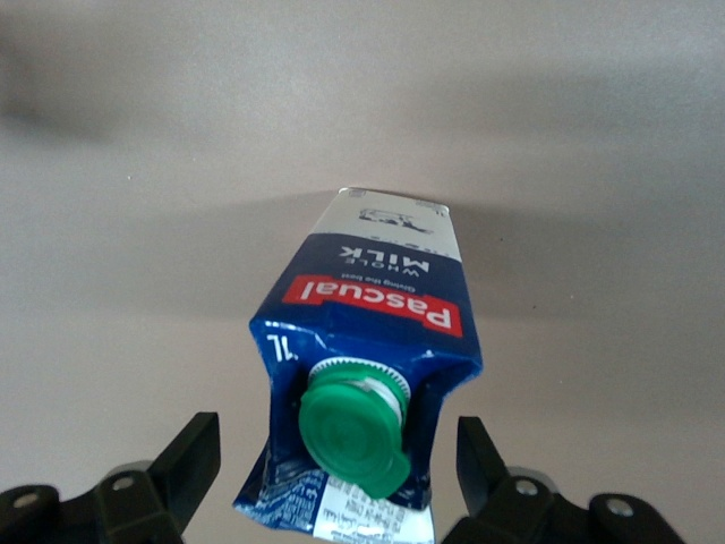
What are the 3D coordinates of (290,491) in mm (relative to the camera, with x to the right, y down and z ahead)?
(-24, 68, 138)

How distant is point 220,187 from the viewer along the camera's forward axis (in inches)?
12.08

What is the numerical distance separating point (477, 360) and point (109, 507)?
0.099 meters

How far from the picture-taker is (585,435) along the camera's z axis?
0.360m

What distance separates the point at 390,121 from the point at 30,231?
0.941ft

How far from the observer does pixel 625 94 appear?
260 mm

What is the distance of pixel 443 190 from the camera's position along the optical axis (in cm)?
29.3

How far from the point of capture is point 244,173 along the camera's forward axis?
301 mm

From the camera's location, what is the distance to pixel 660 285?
0.304 meters

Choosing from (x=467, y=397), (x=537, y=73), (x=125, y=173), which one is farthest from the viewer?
(x=467, y=397)

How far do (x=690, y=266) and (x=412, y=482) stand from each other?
276 mm

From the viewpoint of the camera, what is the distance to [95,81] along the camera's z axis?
28.6cm

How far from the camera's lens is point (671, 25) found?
0.804ft

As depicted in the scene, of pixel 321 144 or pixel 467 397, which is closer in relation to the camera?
pixel 321 144

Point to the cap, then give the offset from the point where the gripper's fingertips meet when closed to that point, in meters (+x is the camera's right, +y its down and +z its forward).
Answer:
(348, 425), offset (0.005, -0.022, -0.045)

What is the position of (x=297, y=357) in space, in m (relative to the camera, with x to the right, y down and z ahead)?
(-0.021, 0.024, 0.132)

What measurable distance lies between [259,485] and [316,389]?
45mm

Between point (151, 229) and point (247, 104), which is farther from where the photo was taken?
point (151, 229)
